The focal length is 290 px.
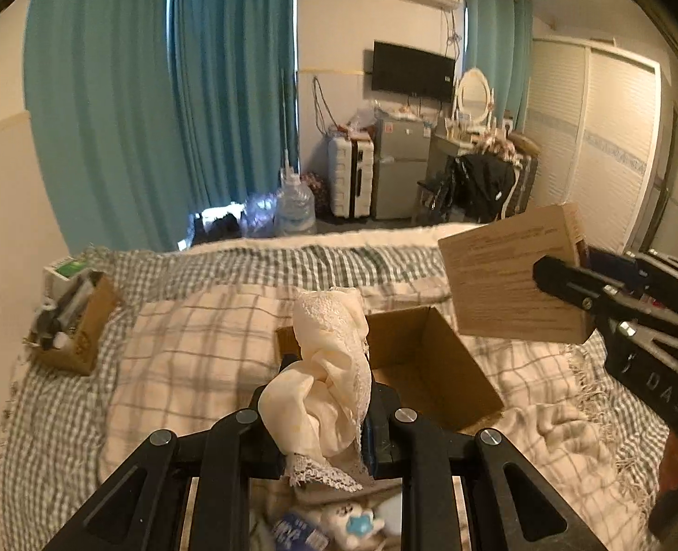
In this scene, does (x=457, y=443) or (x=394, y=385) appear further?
(x=394, y=385)

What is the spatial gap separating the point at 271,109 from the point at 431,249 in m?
1.924

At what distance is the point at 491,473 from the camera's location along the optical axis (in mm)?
48

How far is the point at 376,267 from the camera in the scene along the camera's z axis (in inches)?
23.35

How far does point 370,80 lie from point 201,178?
1.588m

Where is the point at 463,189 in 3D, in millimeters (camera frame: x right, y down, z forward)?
(676, -467, 1392)

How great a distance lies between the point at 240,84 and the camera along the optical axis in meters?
1.729

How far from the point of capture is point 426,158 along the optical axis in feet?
6.542

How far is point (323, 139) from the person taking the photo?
212.8 cm

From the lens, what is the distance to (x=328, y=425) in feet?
0.244

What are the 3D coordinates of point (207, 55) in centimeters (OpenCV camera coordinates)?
(-94.6, -166.9, 148.8)

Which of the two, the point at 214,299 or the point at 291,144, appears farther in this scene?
the point at 291,144

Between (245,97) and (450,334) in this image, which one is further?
(245,97)

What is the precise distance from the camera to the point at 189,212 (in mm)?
2023

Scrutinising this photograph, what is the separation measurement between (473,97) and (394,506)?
2.804 metres

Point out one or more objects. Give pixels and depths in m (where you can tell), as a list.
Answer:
- bed (57, 418)
- large open cardboard box (432, 371): 0.374 m
- plaid blanket (195, 343): 0.361 m
- small cardboard box (79, 330): 0.350 m
- small white toy (352, 524): 0.200 m
- bunched cream lace cloth (330, 366)

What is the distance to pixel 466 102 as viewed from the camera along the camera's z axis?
200.8 centimetres

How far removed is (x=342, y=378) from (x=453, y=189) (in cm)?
155.8
